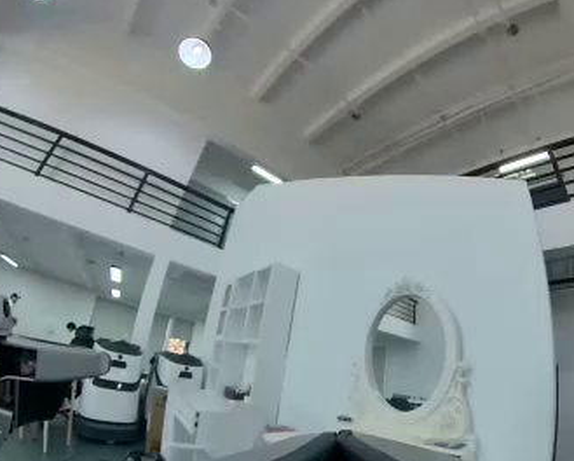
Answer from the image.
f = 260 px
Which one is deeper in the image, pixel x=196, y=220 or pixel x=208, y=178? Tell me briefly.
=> Pixel x=208, y=178 is the more distant one.
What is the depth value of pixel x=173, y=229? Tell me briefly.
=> Roughly 406 cm.
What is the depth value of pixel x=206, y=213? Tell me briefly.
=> Its depth is about 449 cm.
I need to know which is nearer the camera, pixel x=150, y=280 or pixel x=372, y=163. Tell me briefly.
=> Pixel x=150, y=280 sits closer.
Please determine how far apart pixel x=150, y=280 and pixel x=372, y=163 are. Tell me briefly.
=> It comes to 488 cm.
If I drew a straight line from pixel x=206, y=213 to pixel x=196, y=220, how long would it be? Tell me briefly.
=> approx 22 cm
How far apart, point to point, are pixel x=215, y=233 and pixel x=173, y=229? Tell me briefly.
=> Around 65 cm, point to point.
